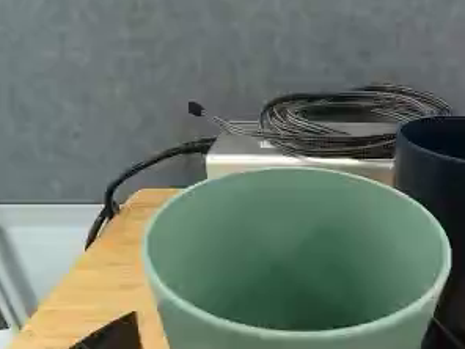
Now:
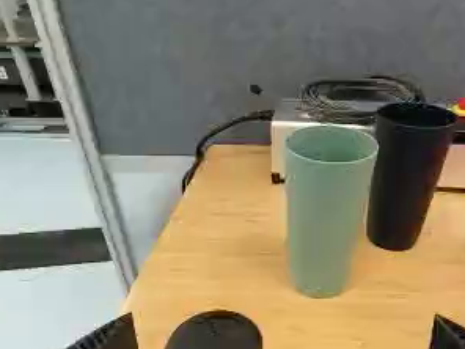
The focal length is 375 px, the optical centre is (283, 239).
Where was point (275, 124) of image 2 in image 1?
[212, 161]
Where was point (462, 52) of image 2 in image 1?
out of view
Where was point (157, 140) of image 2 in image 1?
[65, 183]
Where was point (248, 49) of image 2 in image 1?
[185, 52]
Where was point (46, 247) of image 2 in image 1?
out of view
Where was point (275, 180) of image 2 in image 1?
hidden
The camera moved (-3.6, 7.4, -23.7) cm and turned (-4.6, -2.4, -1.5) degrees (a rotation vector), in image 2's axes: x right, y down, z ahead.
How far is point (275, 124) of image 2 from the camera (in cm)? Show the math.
Same point in image 1: (212, 161)
Lens distortion: small
Without the rotation = (212, 161) rotated by (4.6, 2.4, 1.5) degrees = (229, 128)
Shift in x = 229 − 275 = -46 px
Pixels from centre = 229 − 283 = -54 px
Depth = (focal length × move right − pixels from centre × move ahead) ÷ shift = (375 × (-3.6) − (-54) × (-23.7)) ÷ (-46) = (-1350 − 1279.8) ÷ (-46) = -2629.8 ÷ (-46) = 57.2 cm
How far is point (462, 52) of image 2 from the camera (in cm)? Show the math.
Same point in image 1: out of view, so can't triangulate
Estimated depth ≈ 68.8 cm
